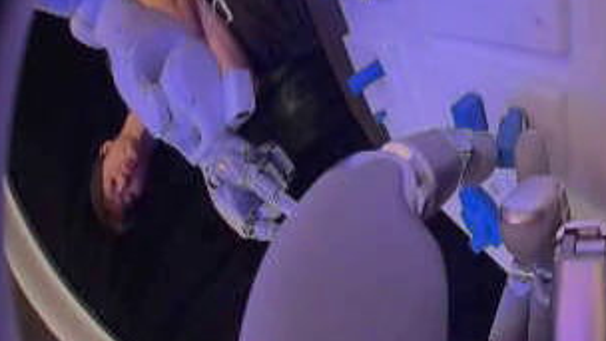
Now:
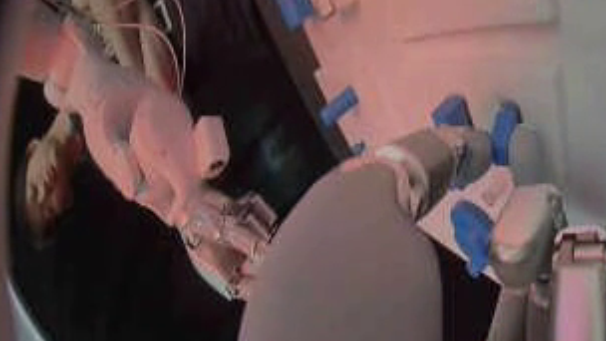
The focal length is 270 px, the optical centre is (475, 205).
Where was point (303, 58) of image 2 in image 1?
[334, 24]
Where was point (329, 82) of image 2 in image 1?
[358, 52]
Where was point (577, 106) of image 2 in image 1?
[577, 128]
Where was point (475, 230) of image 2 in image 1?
[481, 211]
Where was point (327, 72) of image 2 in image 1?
[357, 42]
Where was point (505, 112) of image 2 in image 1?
[511, 117]
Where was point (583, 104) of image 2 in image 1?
[582, 127]
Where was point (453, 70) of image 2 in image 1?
[474, 71]
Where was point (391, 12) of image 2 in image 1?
[422, 7]
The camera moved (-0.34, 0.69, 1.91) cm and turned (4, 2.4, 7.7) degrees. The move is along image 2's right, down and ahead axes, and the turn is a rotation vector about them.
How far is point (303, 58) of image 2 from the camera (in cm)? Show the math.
In image 1: (334, 24)
Lens distortion: too large to triangulate
Depth by eye ≈ 36.7 cm
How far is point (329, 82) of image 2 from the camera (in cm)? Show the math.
In image 1: (358, 52)
Lens distortion: too large to triangulate
Depth by eye ≈ 30.4 cm
